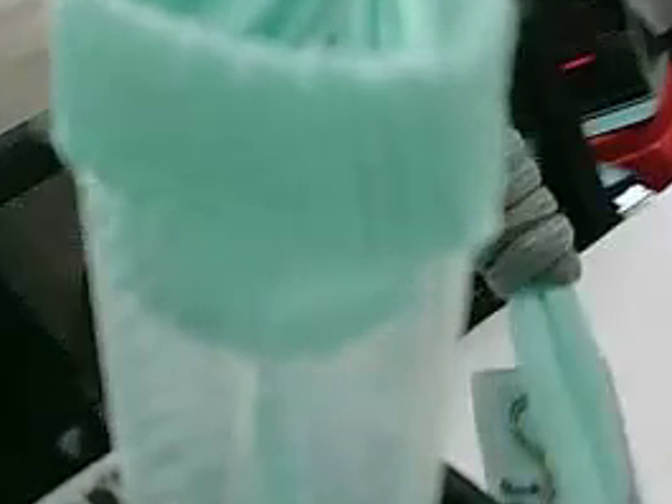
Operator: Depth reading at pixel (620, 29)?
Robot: Looks like 138.1 cm.
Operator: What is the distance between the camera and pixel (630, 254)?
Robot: Its depth is about 56.9 cm.
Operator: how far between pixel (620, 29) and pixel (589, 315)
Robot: It's about 91.7 cm.
